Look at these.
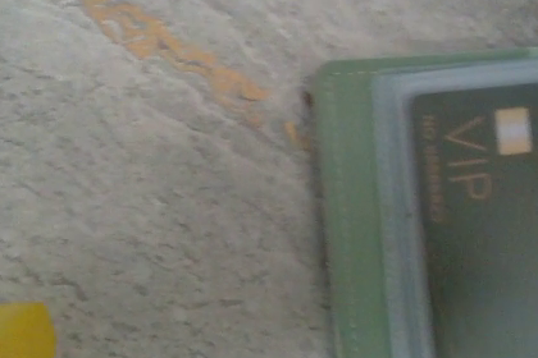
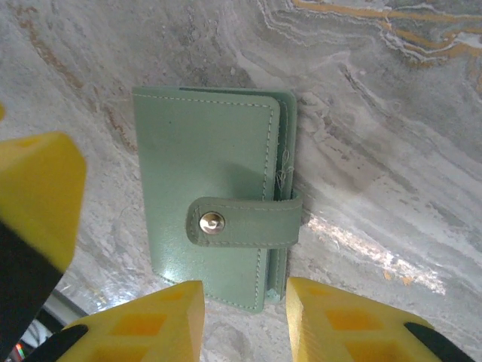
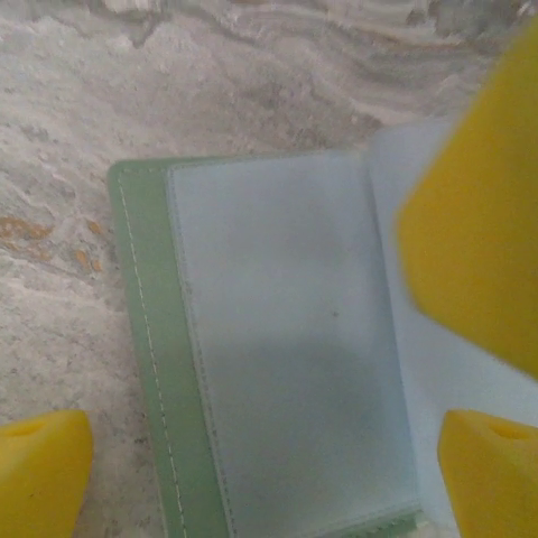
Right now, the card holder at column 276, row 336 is 3 centimetres from the gripper tips.
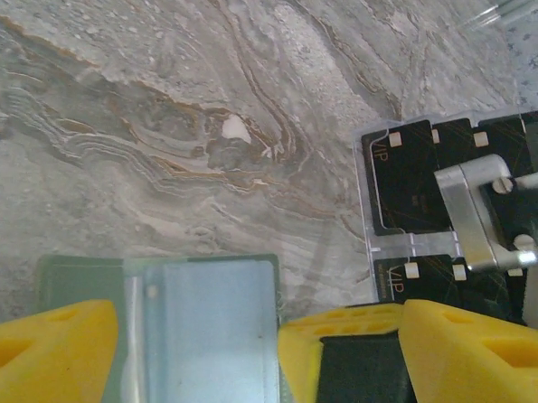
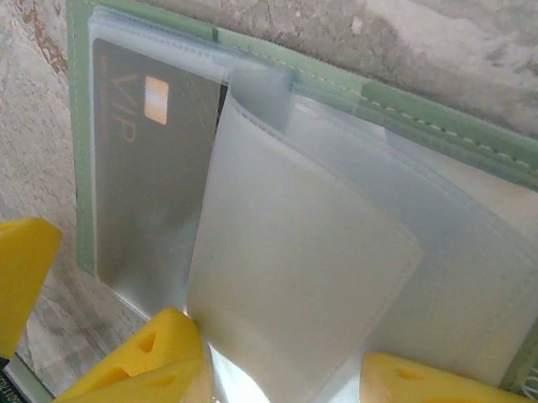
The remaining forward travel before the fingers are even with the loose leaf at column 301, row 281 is 1 centimetre.
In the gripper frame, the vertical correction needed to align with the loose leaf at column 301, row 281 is 2 centimetres up.
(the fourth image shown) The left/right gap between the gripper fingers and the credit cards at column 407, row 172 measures 12 centimetres to the right.
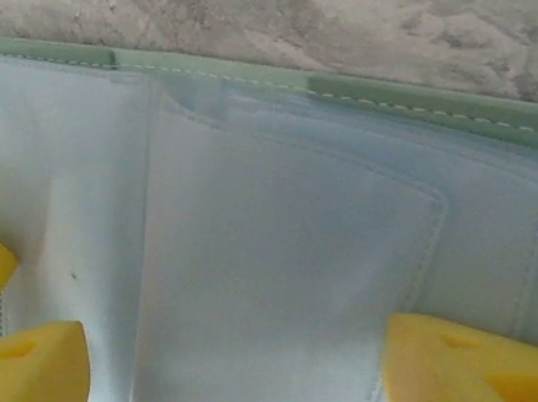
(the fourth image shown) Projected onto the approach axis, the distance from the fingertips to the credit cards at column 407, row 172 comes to 19 centimetres.
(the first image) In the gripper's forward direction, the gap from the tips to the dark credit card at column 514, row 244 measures 3 centimetres.
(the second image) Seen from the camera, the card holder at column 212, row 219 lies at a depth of 12 centimetres.
